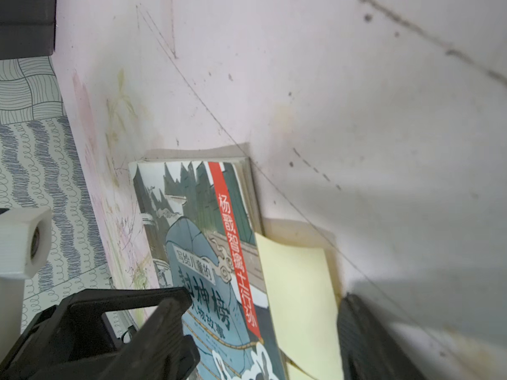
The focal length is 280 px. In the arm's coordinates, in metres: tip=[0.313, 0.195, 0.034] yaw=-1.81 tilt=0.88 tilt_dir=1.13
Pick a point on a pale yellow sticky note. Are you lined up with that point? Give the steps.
Pale yellow sticky note: pixel (303, 309)
Spot straight below the gripper: (305, 278)
Offset right in the image ~ 0.000 m
Offset up in the image ~ -0.016 m
Image right, in the arm's axes = (cos(yaw), sin(yaw)) = (cos(-1.81), sin(-1.81)) = (-0.237, -0.972)
Image up, in the arm's axes = (-sin(yaw), cos(yaw)) = (0.972, -0.237)
Move = offset right * image right + offset up * image up = 0.000 * (-0.237, -0.972) + (-0.016) * (0.972, -0.237) = (-0.016, 0.004) m
Goal = tip + move = (0.313, 0.195) + (-0.016, 0.004) = (0.297, 0.199) m
Length of the move = sqrt((-0.016)**2 + 0.004**2) = 0.016 m
Lined up (within 0.02 m)? 0.016 < 0.02, so yes
